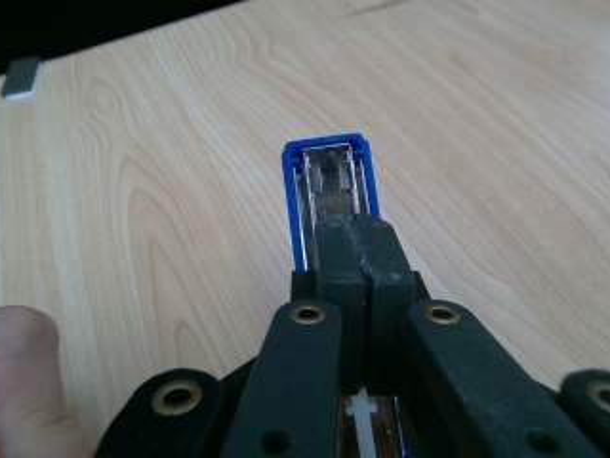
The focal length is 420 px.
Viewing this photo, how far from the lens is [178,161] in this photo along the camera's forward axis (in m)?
0.241

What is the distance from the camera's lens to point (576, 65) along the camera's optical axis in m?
0.264

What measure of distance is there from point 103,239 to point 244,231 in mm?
72

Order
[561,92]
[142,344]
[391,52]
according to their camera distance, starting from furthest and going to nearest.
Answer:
1. [391,52]
2. [561,92]
3. [142,344]

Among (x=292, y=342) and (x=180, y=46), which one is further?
(x=180, y=46)

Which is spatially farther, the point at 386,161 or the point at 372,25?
the point at 372,25

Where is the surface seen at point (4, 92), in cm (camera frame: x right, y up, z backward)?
(-21.3, 9.7, -29.9)

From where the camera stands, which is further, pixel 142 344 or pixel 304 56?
pixel 304 56

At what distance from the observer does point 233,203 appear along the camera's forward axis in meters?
0.218

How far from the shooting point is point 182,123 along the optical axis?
26.2 centimetres

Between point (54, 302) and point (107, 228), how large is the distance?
0.044 meters

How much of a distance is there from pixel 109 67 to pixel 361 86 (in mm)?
188

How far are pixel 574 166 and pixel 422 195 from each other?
83 mm

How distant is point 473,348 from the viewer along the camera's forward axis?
0.062 meters

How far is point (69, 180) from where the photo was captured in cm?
24.1

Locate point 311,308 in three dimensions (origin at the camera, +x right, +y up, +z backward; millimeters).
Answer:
(1, -14, -73)

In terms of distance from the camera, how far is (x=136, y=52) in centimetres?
32.0

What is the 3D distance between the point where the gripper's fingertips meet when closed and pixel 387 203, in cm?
10.3

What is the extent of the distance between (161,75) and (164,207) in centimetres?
12.8

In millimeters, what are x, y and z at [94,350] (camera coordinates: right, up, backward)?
(-89, -51, -176)

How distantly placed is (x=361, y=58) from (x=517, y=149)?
0.127 m

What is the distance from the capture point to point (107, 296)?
7.54 inches

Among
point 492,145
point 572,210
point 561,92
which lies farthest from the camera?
point 561,92

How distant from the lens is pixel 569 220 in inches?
7.59

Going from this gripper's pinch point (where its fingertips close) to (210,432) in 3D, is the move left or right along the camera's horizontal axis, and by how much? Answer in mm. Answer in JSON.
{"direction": "left", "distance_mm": 24}

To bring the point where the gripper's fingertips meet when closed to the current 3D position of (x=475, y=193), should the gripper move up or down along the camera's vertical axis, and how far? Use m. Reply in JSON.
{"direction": "up", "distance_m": 0.024}

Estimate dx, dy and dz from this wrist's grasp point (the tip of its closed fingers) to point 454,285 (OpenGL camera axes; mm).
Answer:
(53, -18, -66)
